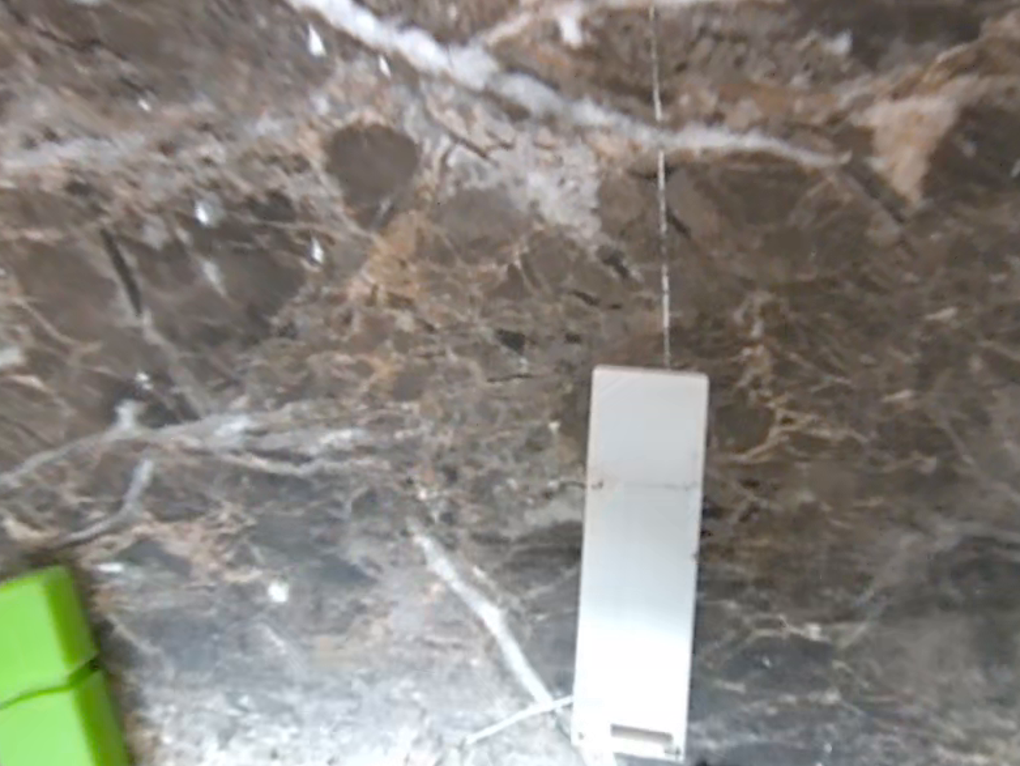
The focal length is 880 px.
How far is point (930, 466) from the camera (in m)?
0.135
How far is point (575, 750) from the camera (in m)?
0.146
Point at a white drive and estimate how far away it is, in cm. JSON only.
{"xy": [640, 562], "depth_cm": 13.5}
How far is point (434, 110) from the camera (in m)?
0.146
